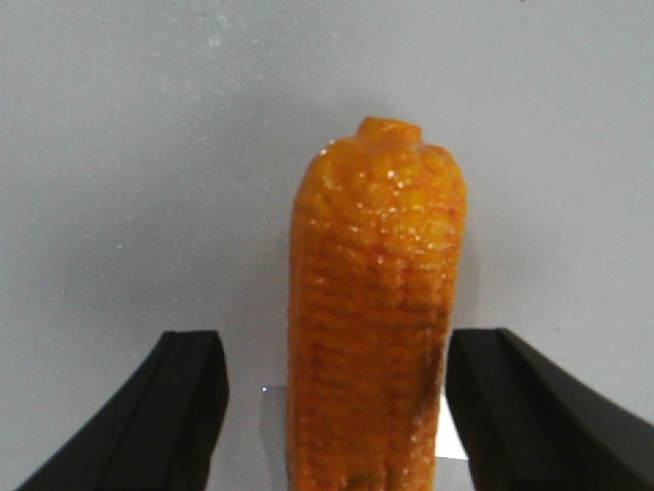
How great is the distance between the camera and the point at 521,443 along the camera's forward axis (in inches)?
3.15

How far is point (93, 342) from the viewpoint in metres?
0.17

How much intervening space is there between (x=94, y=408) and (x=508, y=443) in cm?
13.7

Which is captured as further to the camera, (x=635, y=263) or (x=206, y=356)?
(x=635, y=263)

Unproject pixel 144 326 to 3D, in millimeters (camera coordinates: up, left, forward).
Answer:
(-30, 58, 165)

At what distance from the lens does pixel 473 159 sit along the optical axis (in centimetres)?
16.0

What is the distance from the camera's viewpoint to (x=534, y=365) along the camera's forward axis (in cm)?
9.1

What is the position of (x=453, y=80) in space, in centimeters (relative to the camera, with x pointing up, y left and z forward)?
(4.8, -4.1, 16.0)

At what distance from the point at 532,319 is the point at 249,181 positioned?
0.10 meters

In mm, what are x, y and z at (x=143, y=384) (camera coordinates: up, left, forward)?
(-27, 33, 92)

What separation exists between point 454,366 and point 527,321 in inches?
2.39

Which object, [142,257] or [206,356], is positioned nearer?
[206,356]

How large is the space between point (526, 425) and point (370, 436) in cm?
4.1

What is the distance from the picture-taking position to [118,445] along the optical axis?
7.7cm

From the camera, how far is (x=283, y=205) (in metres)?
0.16

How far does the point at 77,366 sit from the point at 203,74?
0.10m

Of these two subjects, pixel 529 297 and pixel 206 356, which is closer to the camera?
pixel 206 356

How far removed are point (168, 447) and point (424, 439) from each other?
0.06m

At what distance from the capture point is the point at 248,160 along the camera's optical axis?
0.16m

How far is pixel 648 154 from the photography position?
0.517 ft

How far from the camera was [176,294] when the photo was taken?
0.539 ft
